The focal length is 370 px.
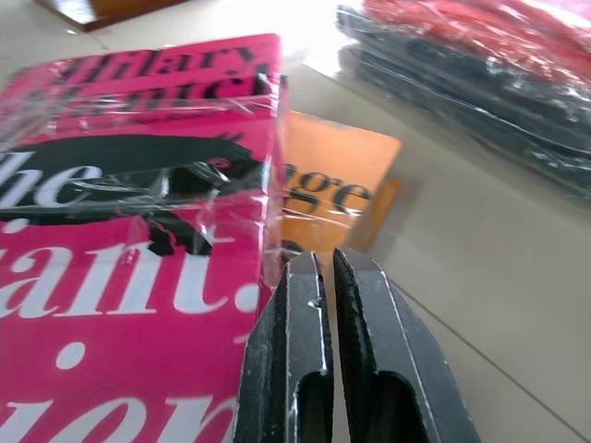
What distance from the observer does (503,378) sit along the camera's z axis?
0.440ft

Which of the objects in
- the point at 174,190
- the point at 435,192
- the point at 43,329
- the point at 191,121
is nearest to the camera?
the point at 43,329

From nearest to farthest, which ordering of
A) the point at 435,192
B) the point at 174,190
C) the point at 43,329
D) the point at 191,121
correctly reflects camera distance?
the point at 43,329
the point at 174,190
the point at 191,121
the point at 435,192

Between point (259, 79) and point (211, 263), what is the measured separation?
0.096 metres

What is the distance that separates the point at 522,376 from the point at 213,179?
0.440ft

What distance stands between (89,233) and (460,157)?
0.657 ft

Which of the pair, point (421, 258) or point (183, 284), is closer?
point (183, 284)

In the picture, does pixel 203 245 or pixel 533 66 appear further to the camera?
pixel 533 66

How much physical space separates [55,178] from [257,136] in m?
0.074

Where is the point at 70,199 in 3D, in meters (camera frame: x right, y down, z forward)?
(-0.074, -0.007, 0.122)

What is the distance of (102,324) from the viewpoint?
0.316ft

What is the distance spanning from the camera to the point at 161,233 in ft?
0.361

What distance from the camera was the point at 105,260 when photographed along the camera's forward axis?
4.22 inches

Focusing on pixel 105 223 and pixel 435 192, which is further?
pixel 435 192

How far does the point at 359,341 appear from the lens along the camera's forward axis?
0.211ft

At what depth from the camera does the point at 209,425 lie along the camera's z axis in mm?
78

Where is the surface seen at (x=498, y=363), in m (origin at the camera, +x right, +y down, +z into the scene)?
(0.080, 0.054, 0.138)

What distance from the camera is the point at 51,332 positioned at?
0.316 ft

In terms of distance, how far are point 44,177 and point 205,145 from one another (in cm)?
5.9

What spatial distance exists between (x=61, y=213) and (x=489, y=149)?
0.210m

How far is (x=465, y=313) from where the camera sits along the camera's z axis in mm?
152

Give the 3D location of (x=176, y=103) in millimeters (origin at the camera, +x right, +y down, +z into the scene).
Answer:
(-51, -53, 161)

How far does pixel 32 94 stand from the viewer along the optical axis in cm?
17.7
